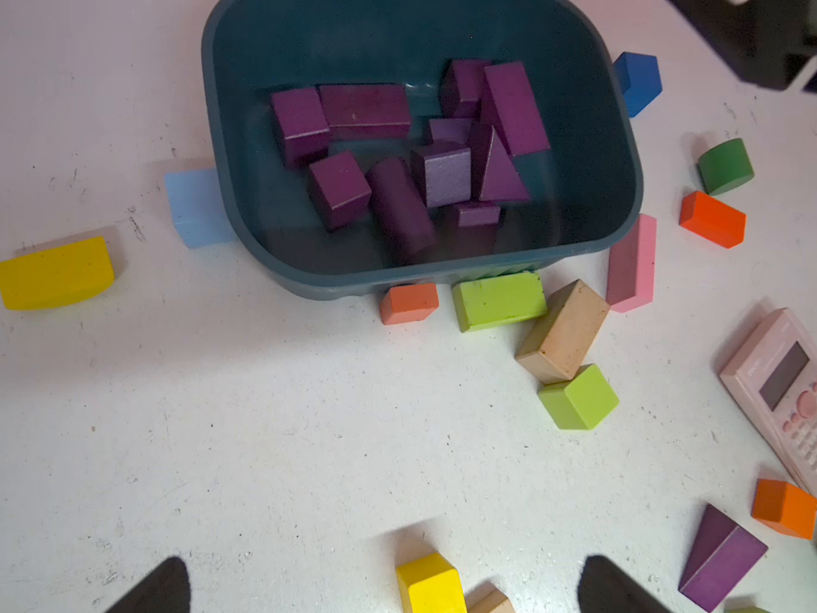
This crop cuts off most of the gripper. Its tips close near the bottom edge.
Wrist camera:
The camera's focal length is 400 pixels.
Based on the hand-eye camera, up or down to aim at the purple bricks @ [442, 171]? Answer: up
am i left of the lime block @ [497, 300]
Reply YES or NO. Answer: YES
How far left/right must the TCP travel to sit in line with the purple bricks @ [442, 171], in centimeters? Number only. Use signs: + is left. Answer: -3.6
